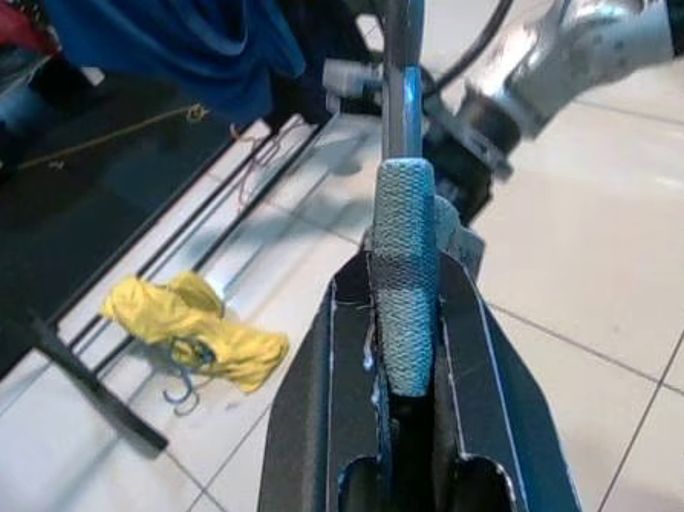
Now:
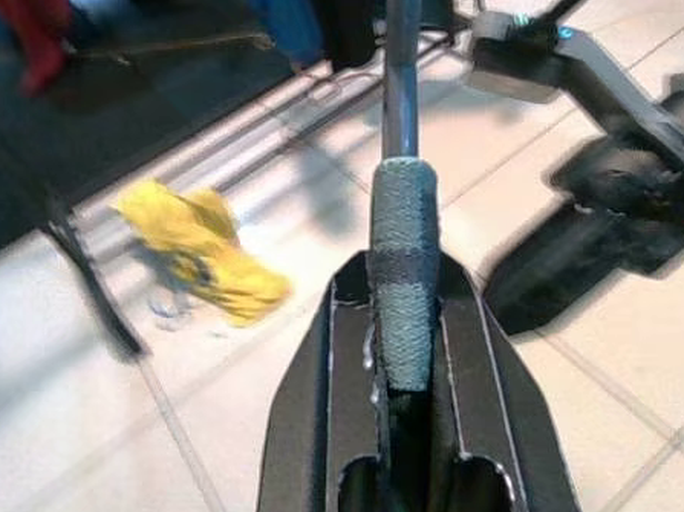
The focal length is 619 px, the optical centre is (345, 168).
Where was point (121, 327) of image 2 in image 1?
[139, 425]
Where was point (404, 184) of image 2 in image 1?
moved
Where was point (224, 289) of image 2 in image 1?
[225, 361]
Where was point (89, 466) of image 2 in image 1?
out of view
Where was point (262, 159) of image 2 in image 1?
[227, 229]
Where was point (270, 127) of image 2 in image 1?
[226, 197]
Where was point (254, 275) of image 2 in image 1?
[250, 340]
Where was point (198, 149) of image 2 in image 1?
[161, 233]
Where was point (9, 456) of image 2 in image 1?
out of view
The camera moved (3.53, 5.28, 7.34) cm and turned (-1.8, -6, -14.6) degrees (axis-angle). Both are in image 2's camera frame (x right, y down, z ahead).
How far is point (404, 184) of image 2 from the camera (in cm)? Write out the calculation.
Match in image 1: it moved, so can't triangulate
Depth ≈ 8.7 cm
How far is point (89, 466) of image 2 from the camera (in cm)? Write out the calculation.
Match in image 1: out of view, so can't triangulate
Depth ≈ 85.5 cm
